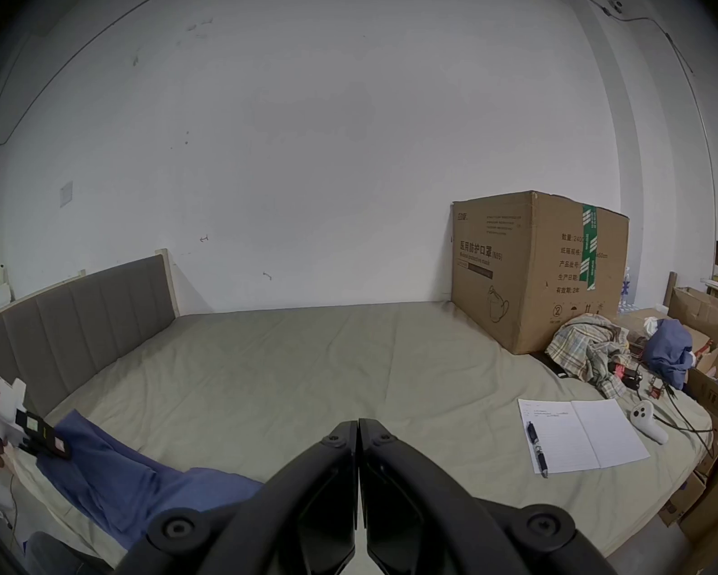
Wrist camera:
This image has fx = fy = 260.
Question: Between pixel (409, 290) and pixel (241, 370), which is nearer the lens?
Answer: pixel (241, 370)

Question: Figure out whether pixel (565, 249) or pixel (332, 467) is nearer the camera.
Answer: pixel (332, 467)

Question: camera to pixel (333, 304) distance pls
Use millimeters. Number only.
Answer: 1280

